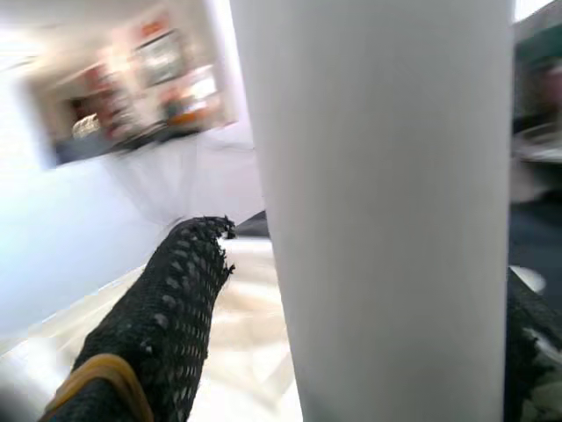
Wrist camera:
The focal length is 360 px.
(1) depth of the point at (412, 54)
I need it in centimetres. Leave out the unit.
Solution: 4.0
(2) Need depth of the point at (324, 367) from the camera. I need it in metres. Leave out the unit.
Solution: 0.059
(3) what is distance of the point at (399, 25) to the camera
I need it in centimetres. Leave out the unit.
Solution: 3.8
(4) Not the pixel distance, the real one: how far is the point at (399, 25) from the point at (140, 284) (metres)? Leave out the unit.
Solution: 0.060
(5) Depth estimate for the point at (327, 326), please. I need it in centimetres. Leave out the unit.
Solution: 5.6
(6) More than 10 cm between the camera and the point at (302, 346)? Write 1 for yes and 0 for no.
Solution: 0
